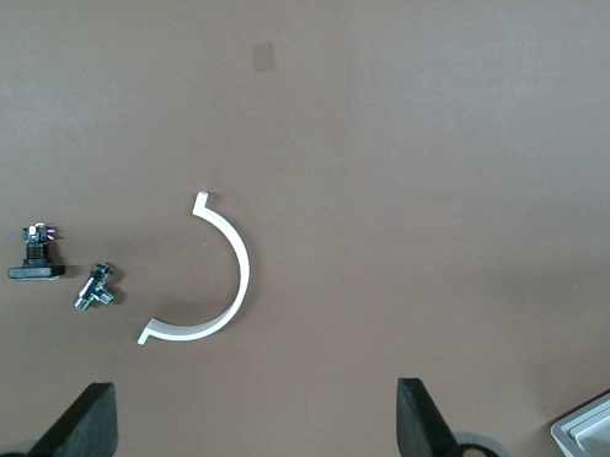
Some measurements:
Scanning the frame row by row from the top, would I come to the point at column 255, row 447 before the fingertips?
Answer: no
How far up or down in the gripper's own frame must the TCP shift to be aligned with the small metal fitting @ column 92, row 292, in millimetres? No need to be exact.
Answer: down 67 millimetres
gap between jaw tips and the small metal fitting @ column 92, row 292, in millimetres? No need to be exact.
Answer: 449 millimetres
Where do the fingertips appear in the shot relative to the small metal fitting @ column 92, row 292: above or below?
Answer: below
